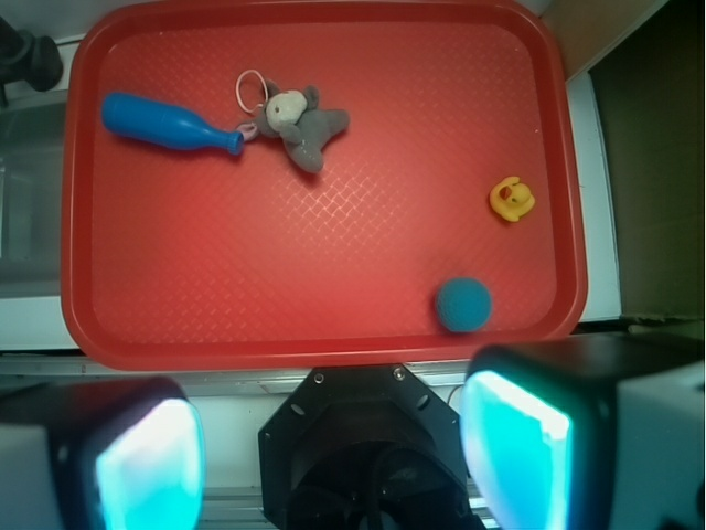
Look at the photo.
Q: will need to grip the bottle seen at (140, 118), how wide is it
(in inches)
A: 1.2
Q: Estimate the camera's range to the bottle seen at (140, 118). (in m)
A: 0.258
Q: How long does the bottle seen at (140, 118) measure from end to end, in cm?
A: 10.8
